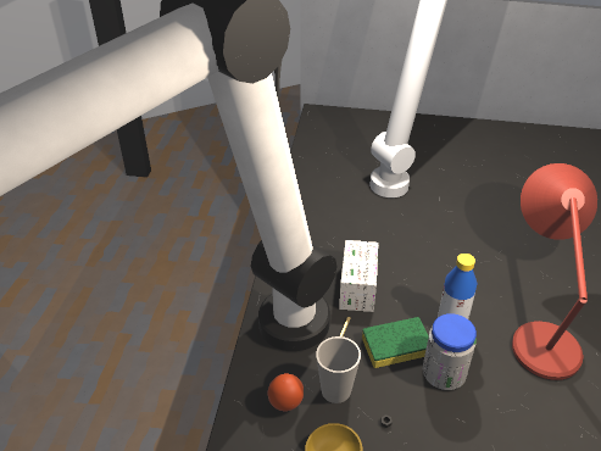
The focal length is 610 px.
Please tell me the depth of the box at pixel (359, 276) as seen from the camera.
Answer: 111.4 cm
Depth of the jar at pixel (449, 351) from the viewer?
Answer: 94.6 cm
distance from the sponge at pixel (395, 341) to the jar at pixel (449, 351)?
Answer: 12.9 cm
How much extra distance from the camera does the bottle at pixel (460, 288) have compared with the spot at pixel (254, 146)?
Answer: 23.6 cm
The spot at pixel (100, 394) or the spot at pixel (360, 300), farther from camera?
Answer: the spot at pixel (100, 394)
Work out how far the spot at pixel (467, 262) is from the camera's viewpoint.
Answer: 99.3 cm
